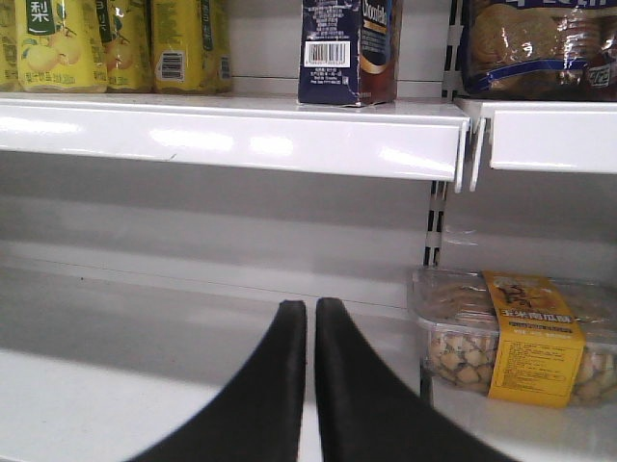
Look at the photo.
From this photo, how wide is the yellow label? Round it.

roughly 3in

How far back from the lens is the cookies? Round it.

roughly 12in

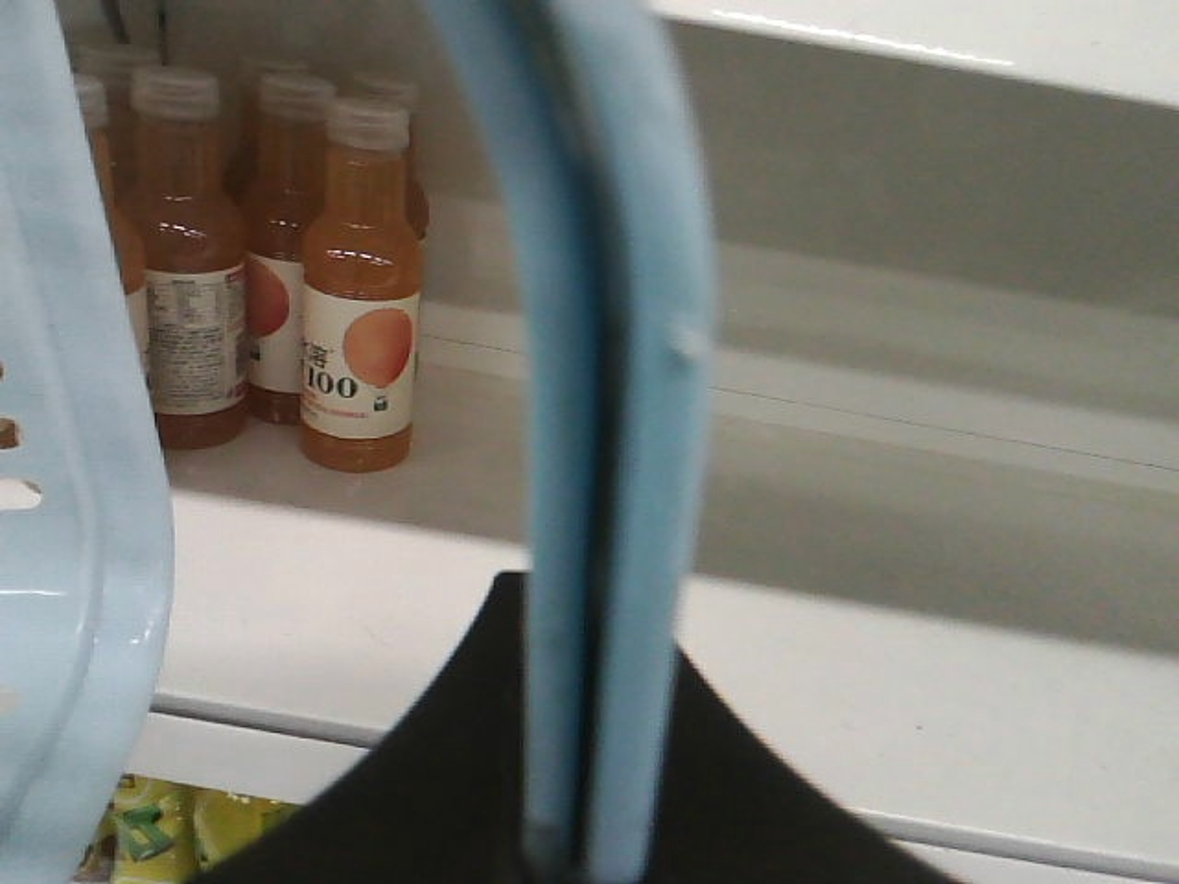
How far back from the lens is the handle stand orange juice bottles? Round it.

roughly 19in

